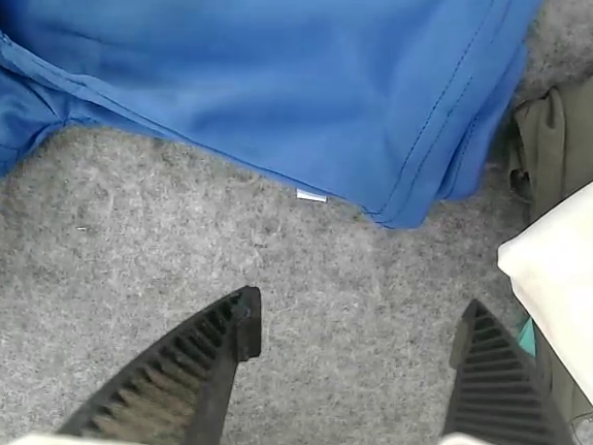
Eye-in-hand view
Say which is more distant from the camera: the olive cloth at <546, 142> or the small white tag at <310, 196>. the small white tag
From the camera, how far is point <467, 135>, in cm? 20.1cm
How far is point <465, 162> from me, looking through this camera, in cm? 20.3cm
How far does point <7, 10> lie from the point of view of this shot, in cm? 19.5cm
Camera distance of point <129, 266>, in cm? 22.9cm
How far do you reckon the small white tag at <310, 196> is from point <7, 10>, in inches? 6.0in
